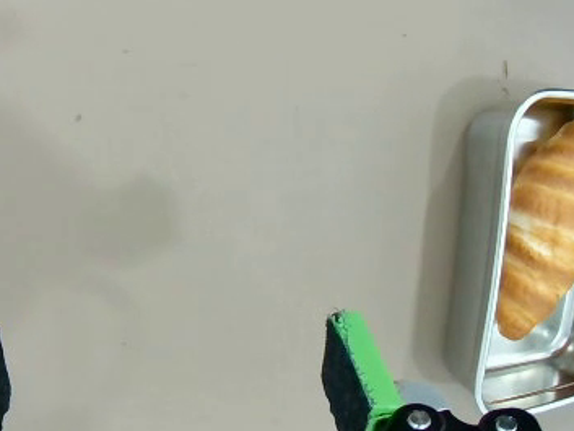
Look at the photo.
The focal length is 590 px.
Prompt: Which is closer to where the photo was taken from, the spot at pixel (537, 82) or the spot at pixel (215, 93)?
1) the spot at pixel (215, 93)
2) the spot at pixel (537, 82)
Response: 1

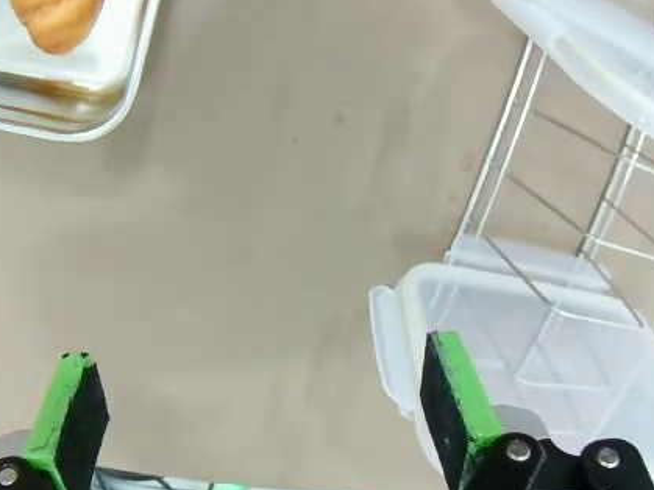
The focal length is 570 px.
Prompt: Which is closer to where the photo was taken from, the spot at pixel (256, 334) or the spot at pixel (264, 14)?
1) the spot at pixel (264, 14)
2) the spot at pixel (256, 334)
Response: 1

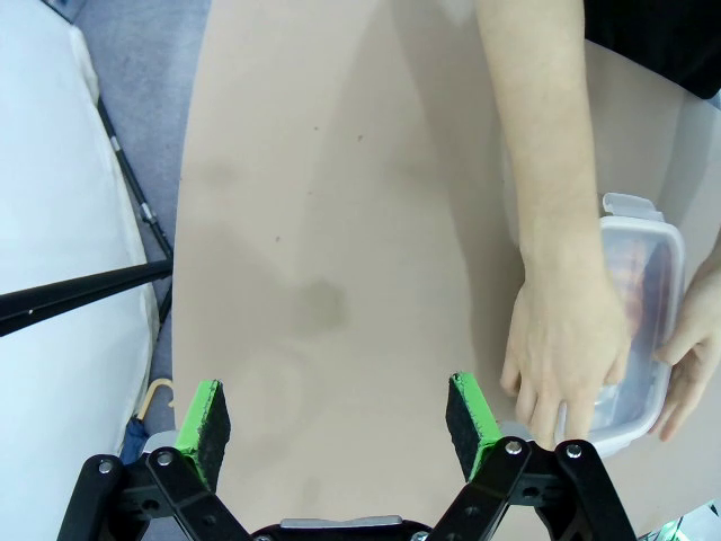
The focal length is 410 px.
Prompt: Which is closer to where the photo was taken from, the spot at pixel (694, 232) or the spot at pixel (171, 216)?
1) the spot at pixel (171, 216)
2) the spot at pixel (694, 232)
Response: 2

